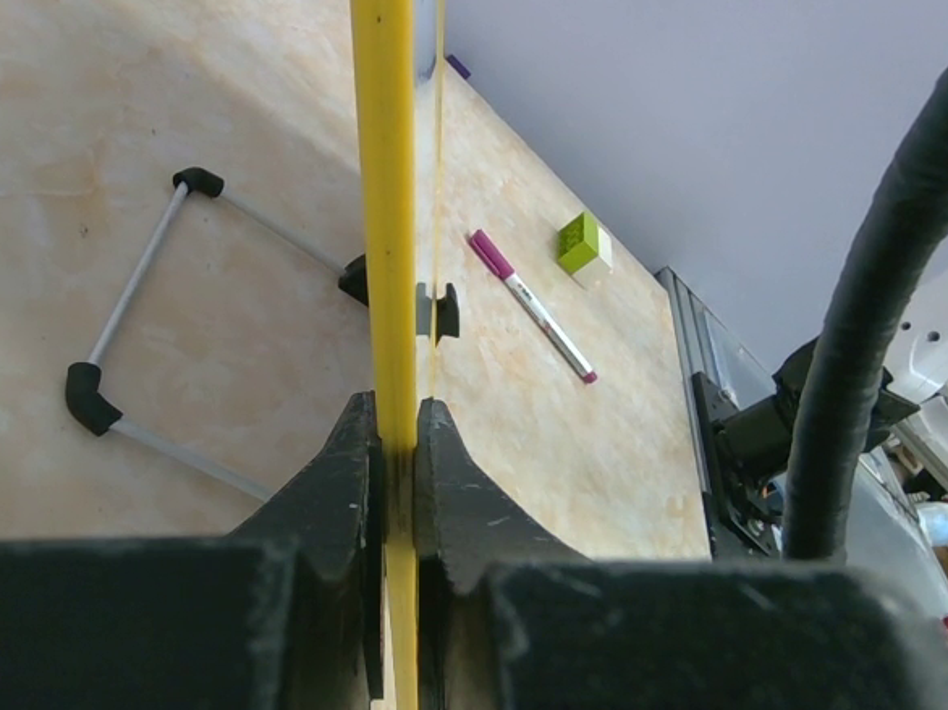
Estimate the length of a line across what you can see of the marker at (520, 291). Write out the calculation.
True size ~ 14.1 cm
Edges: (474, 235), (593, 380)
Size in pixels = sqrt((593 - 474)**2 + (380 - 235)**2) = 188 px
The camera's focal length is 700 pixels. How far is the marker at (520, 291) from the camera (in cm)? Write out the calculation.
Depth = focal length * true size / size in pixels = 700 * 14.1 / 188 = 52.5 cm
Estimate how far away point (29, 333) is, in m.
0.237
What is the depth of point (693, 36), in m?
0.741
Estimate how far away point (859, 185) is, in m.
0.789
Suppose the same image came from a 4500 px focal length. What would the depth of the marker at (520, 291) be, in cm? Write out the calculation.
Depth = focal length * true size / size in pixels = 4500 * 14.1 / 188 = 337.5 cm
